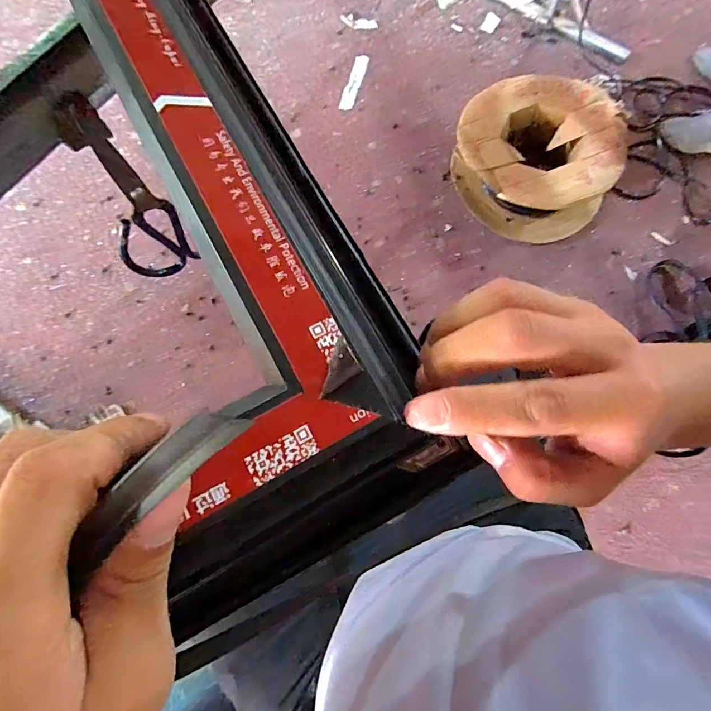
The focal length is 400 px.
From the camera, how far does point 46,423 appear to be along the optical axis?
1194 mm

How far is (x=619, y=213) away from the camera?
1212 mm

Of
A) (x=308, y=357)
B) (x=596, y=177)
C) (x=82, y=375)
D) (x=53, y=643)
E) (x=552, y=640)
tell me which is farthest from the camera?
(x=82, y=375)

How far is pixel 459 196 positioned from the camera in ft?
4.165

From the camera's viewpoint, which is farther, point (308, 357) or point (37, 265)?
point (37, 265)

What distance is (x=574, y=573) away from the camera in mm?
265

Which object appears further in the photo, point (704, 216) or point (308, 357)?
point (704, 216)

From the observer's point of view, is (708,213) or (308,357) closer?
(308,357)

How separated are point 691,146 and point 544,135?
22.90 inches

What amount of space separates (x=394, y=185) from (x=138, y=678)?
1361 millimetres

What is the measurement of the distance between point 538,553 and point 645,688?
0.508 ft

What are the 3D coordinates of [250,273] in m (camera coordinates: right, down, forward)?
(-0.040, -0.033, 0.167)

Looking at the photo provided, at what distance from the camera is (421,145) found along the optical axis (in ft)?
4.400

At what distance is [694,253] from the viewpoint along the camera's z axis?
1.189 m

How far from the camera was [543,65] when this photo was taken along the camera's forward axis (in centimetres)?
139.5

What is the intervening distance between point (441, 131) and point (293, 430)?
1.452 meters

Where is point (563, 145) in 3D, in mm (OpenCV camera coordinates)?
(648, -644, 1186)

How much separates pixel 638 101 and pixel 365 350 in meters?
1.852

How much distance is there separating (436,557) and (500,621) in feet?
0.451

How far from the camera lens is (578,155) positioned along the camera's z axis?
1.112m

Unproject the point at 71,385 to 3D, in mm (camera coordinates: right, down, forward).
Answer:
(-774, 86, 1212)

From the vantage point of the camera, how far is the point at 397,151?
53.11 inches

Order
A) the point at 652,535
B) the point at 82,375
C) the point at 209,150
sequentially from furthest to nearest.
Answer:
the point at 82,375 > the point at 652,535 > the point at 209,150
